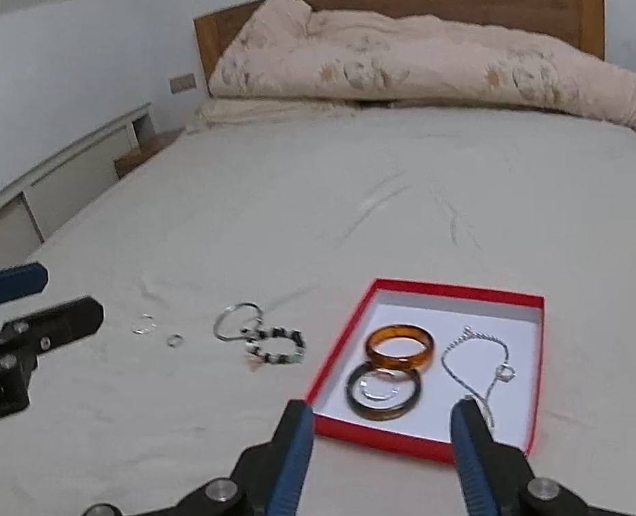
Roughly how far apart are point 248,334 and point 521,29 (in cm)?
162.1

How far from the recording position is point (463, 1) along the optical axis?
1.411 metres

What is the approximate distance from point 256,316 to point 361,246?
200 millimetres

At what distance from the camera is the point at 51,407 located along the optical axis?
47.1 cm

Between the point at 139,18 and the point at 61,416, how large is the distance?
217.1cm

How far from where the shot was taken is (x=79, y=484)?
36.0cm

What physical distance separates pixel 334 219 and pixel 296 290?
7.93 inches

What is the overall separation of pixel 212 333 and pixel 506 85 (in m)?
1.140

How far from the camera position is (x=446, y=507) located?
0.923 ft

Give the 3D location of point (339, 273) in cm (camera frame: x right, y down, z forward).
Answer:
(3.1, 2.2, 59.1)

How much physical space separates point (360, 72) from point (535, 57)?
1.914 feet

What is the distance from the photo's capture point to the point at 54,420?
0.449 m

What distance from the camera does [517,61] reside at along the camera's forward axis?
1140 millimetres

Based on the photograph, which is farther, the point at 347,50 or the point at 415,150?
the point at 347,50

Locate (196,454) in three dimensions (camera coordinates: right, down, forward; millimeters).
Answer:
(-128, 192, 378)

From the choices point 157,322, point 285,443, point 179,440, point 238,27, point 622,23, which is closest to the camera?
point 285,443

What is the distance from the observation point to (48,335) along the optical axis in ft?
0.522

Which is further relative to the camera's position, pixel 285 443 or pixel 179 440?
pixel 179 440

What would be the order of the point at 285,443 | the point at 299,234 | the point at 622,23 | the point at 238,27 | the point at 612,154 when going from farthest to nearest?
the point at 238,27
the point at 622,23
the point at 612,154
the point at 299,234
the point at 285,443

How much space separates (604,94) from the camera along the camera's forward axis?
101.6 cm

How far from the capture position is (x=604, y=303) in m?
0.431

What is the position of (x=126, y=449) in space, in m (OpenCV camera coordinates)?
(-0.219, 0.201, 0.396)
